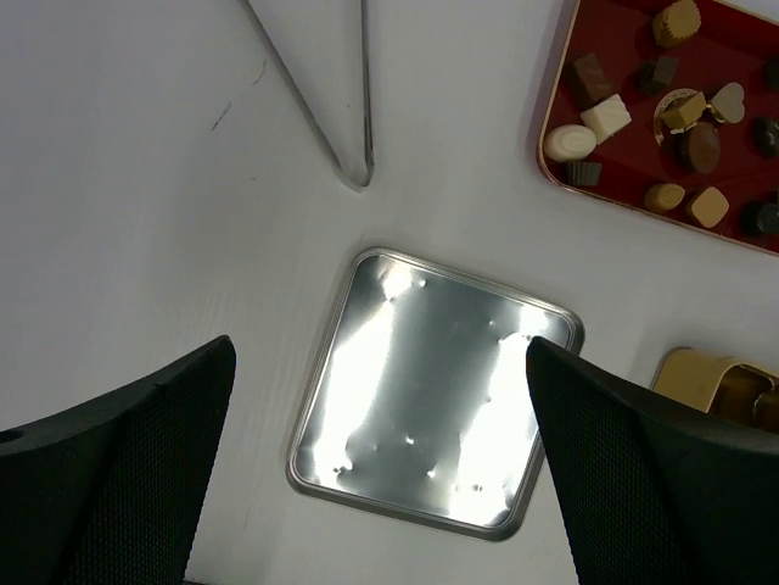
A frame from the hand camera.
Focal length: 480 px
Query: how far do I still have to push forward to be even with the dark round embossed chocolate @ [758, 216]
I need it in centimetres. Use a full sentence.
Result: Counting only the direction the gripper points, the dark round embossed chocolate @ [758, 216] is ahead of the jaw tips by 19.8 centimetres.
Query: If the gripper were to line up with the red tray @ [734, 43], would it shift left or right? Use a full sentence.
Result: For alignment with the red tray, the direction of travel is right.
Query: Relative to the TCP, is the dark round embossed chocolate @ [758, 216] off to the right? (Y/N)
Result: Y
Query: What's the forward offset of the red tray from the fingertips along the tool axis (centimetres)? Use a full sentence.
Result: Measured along the approach axis, the fingertips are short of the red tray by 30.4 centimetres.
